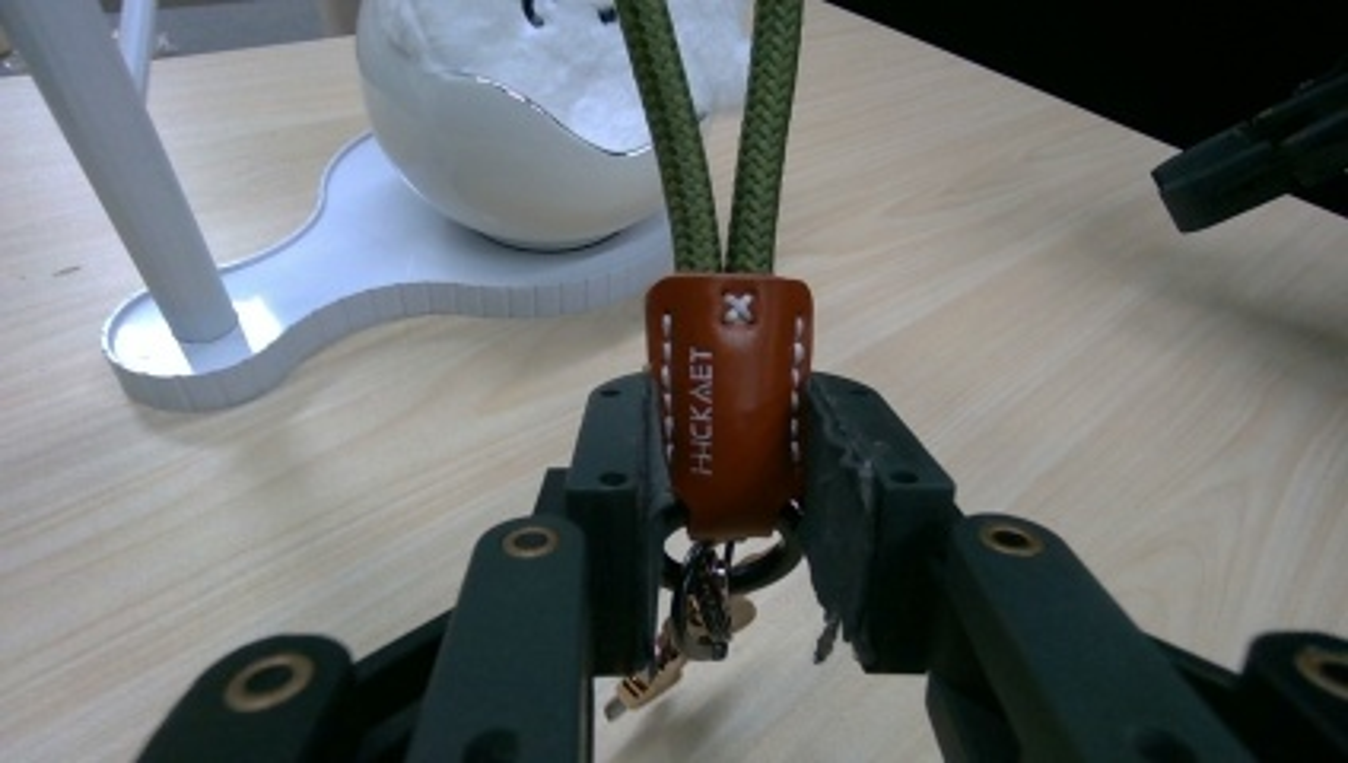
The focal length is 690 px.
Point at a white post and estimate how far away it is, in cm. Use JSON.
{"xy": [195, 306], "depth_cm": 21.8}
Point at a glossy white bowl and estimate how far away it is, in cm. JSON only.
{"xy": [513, 176], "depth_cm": 23.1}
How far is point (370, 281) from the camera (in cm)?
25.6
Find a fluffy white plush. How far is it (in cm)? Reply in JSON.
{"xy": [557, 61], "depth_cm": 23.4}
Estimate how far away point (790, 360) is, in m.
0.094
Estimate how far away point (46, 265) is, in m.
0.263
